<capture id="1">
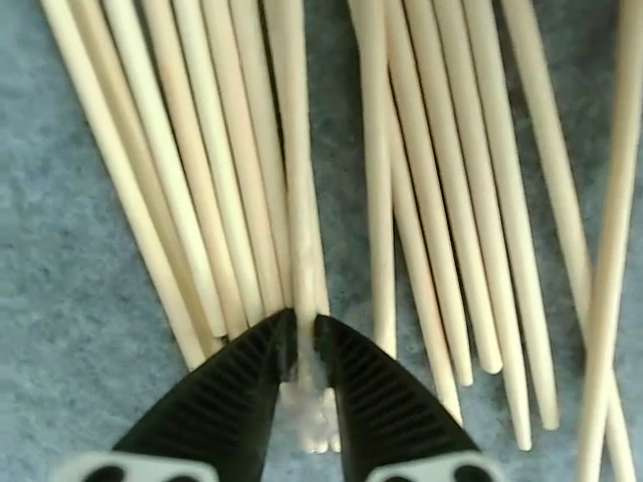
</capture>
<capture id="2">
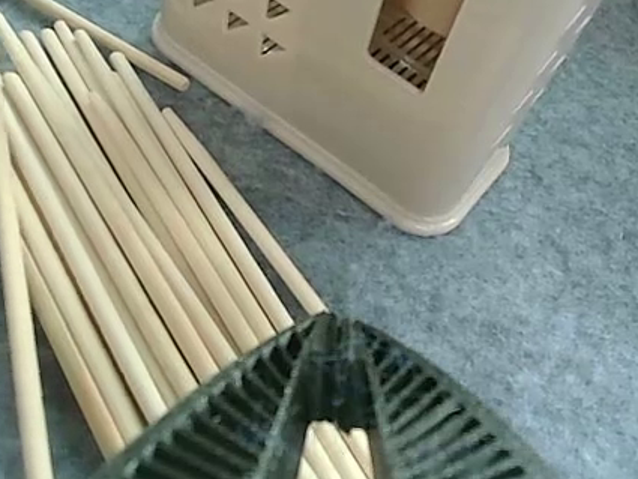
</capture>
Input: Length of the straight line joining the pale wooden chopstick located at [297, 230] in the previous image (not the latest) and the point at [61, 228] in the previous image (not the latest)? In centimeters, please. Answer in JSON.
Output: {"value_cm": 6.1}
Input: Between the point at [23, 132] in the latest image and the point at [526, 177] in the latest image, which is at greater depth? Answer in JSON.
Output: {"value": "point at [526, 177] in the latest image"}
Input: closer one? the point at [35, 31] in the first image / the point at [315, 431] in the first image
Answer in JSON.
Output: {"value": "point at [35, 31] in the first image"}
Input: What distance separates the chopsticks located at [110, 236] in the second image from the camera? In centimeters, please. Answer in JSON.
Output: {"value_cm": 20.3}
